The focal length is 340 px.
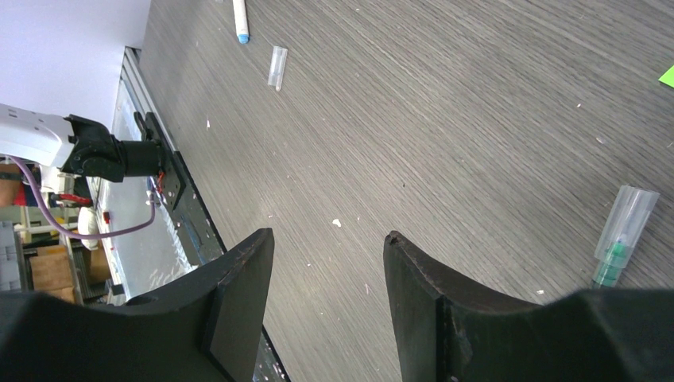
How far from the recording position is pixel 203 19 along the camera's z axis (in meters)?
0.481

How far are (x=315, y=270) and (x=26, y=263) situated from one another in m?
4.295

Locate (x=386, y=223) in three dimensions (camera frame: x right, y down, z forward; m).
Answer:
(0.044, 0.023, 0.281)

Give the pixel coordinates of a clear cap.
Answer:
(623, 234)

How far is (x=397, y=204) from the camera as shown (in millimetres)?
272

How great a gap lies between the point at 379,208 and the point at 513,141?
0.374ft

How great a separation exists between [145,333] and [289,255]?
0.330 metres

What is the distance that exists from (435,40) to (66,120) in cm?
53.0

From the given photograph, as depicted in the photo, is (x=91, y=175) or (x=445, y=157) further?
(x=91, y=175)

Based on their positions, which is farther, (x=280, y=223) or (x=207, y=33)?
(x=207, y=33)

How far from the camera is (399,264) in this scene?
0.371 ft

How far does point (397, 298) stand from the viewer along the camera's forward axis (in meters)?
0.118

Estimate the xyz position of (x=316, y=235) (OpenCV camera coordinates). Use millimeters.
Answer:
(-16, 40, 343)

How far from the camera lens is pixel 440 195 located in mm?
246

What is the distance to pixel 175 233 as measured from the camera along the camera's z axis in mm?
597

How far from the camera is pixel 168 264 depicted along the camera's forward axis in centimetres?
63.4

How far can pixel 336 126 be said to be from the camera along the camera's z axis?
1.024ft

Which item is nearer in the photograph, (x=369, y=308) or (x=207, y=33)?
(x=369, y=308)
